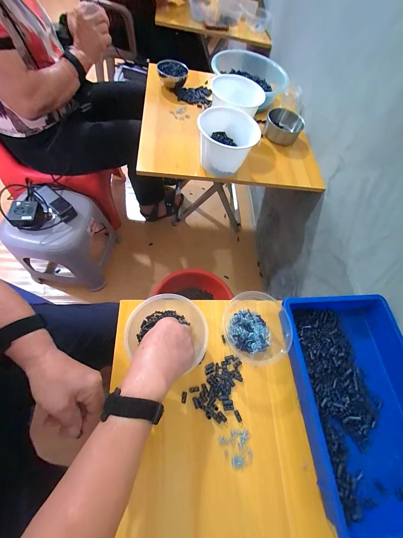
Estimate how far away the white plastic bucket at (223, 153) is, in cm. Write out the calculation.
Endpoints: (225, 106), (225, 177)
Actual size ≈ 20.8 cm
Size in the image = 177 - 106 = 71 px
Focal length ≈ 210 px
Distance = focal length · actual size / size in the image = 210 · 20.8 / 71 = 61.5 cm
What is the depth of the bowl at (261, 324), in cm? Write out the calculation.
Endpoints: (257, 291), (257, 365)
Actual size ≈ 15.0 cm
Size in the image = 365 - 291 = 74 px
Distance = focal length · actual size / size in the image = 210 · 15.0 / 74 = 42.6 cm
